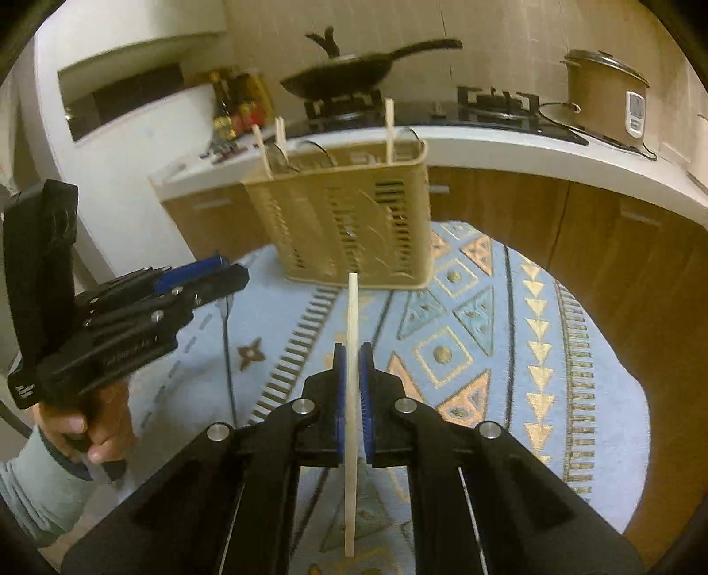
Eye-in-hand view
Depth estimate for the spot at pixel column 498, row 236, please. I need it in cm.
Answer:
Roughly 45.7 cm
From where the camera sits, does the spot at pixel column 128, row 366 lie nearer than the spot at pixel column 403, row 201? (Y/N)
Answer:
Y
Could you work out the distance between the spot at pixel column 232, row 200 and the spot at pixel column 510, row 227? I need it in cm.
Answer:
Roughly 59.8 cm
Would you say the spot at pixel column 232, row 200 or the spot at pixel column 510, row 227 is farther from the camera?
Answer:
The spot at pixel column 232, row 200
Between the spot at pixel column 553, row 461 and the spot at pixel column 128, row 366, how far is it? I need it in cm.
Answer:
Roughly 27.9 cm
